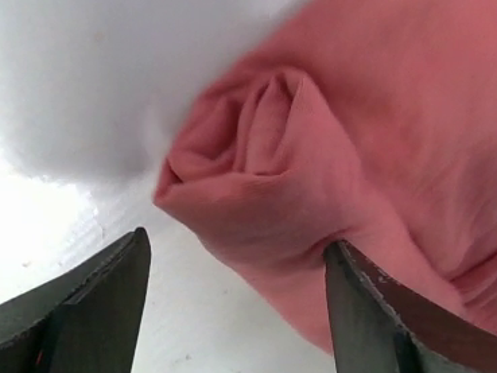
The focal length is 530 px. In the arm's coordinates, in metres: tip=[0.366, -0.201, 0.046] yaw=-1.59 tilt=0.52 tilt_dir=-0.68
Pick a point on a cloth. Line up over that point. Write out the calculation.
Cloth: pixel (469, 112)
Going straight down, the gripper lands at: (229, 234)
Offset right in the image: about 0.097 m
Offset up in the image: about 0.021 m
Image right, in the arm's axes = (cos(yaw), sin(yaw)) = (cos(-1.59), sin(-1.59)) = (-0.019, -1.000)
Image up, in the arm's axes = (-sin(yaw), cos(yaw)) = (1.000, -0.019)
Move = offset right * image right + offset up * image up = 0.097 * (-0.019, -1.000) + 0.021 * (1.000, -0.019) = (0.019, -0.097) m
Goal = tip + move = (0.366, -0.201) + (0.019, -0.097) = (0.385, -0.298) m
Distance to move = sqrt(0.019^2 + (-0.097)^2) = 0.099 m
Lined up before the move (within 0.02 m)? 0.099 >= 0.02, so no
